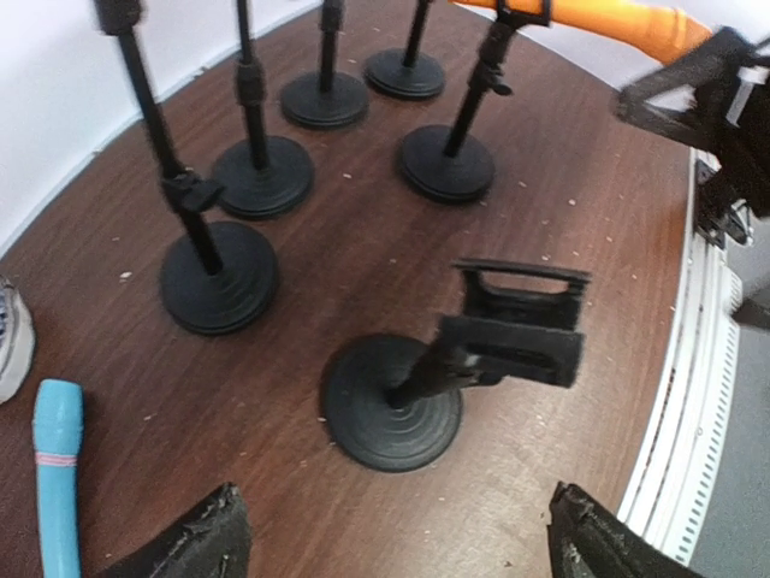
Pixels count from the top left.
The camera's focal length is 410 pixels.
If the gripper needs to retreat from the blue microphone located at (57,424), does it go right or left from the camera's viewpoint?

Right

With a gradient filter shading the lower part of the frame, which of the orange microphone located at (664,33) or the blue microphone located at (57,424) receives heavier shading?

The blue microphone

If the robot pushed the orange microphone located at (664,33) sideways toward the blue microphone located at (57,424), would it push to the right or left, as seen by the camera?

Left

